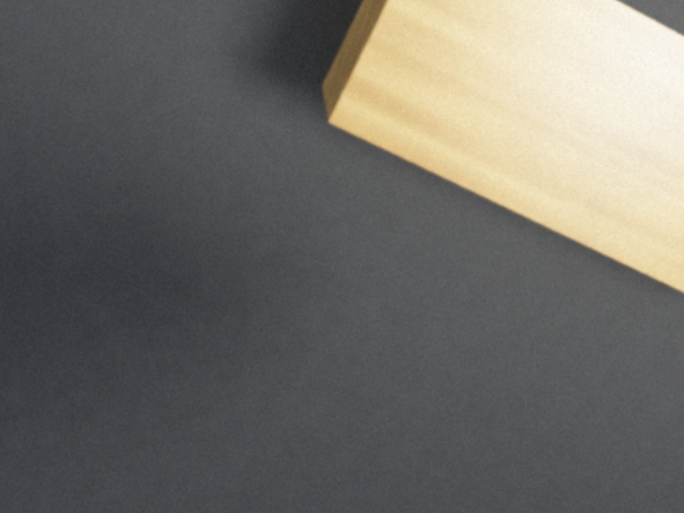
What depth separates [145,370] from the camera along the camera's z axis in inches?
8.54

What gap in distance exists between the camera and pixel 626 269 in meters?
0.215

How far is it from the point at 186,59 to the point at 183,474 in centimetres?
9.9

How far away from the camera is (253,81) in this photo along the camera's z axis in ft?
0.644

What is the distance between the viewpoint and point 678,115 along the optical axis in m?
0.165

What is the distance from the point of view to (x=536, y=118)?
6.46 inches

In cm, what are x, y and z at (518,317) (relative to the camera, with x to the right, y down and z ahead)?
(4.0, 1.4, 21.7)

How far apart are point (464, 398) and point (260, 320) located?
0.052 meters

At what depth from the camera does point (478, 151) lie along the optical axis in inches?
6.51

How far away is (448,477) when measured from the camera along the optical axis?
23.1 cm

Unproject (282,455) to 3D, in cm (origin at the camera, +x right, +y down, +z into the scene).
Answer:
(-1.4, 4.8, 22.6)

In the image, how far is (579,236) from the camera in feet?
0.563

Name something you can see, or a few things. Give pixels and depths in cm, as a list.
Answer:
- block [620, 132]: 16.6 cm
